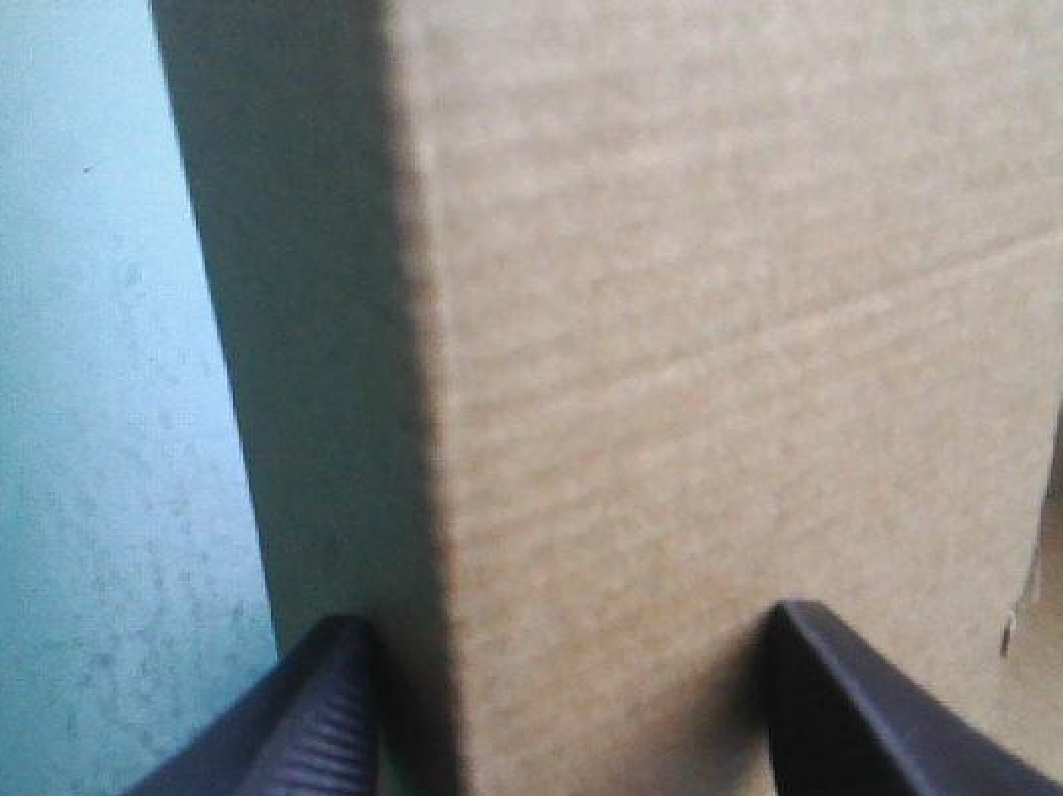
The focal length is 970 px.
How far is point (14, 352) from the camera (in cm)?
31.8
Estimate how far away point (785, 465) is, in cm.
11.1
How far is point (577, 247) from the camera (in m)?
0.09
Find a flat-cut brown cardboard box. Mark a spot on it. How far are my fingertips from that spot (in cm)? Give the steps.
Where the fingertips would meet: at (575, 682), depth ≈ 12.0 cm
Flat-cut brown cardboard box: at (647, 317), depth ≈ 9.3 cm
Ahead = object depth - fingertip depth = 9.3 - 12.0 = -2.7 cm
Right of the fingertips ≈ 0.6 cm
Down from the fingertips ≈ -4.2 cm
Straight-line distance = sqrt(ahead^2 + right^2 + down^2) = sqrt((-2.7)^2 + 0.6^2 + (-4.2)^2) = 5.0 cm
